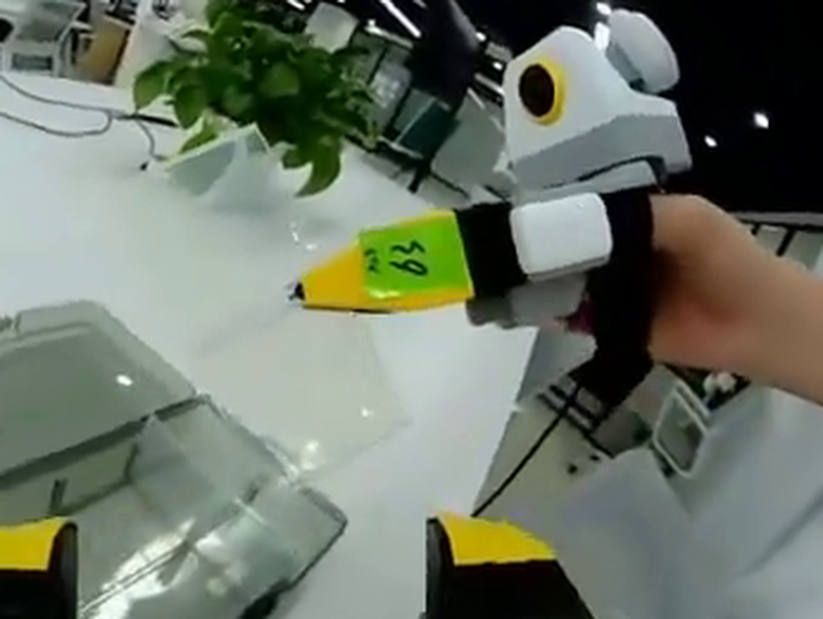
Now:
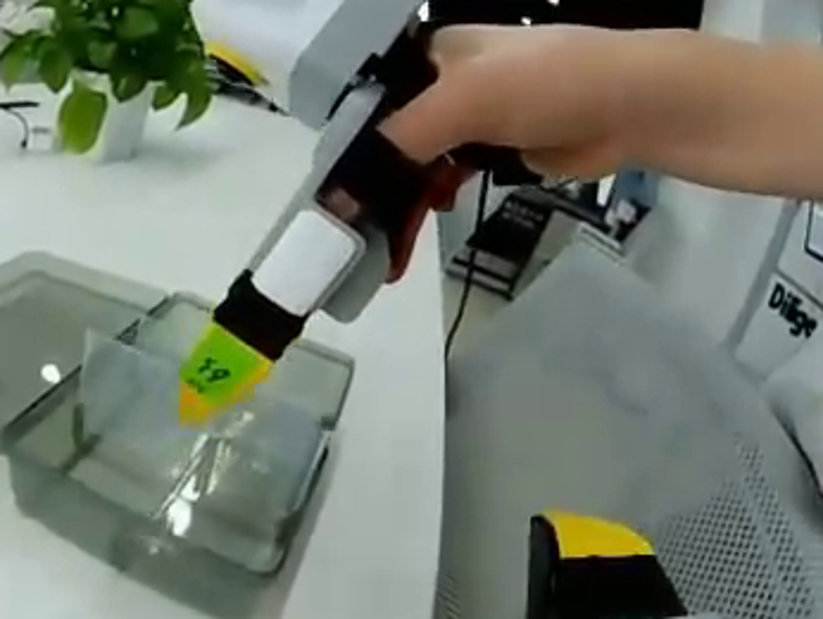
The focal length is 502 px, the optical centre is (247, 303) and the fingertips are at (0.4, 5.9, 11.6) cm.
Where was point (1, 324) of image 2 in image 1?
[29, 366]
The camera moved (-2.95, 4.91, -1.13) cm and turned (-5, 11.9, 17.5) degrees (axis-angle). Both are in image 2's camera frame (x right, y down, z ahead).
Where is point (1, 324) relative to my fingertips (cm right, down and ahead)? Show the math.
Same point in image 1: (29, 366)
Lens distortion: too large to triangulate
Estimated depth ≈ 26.2 cm
Right of the camera ≈ -14.0 cm
Down from the camera ≈ 1.2 cm
From the fingertips = (right, down, depth) − fingertips = (-14.0, 1.2, 26.2) − (0.4, 5.9, 11.6) = (-14.4, -4.7, 14.6) cm
Would closing now pinch that exact spot? no
